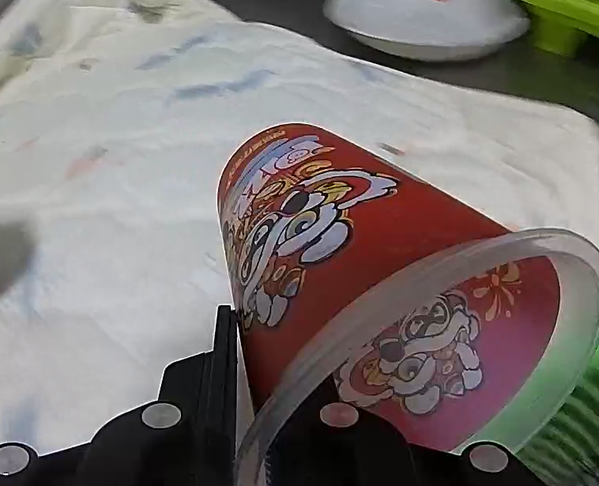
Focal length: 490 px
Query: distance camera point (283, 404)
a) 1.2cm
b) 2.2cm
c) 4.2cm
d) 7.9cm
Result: d
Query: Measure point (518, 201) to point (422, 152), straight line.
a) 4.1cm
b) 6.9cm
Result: b
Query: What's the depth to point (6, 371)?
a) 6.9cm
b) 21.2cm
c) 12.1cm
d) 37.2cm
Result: b
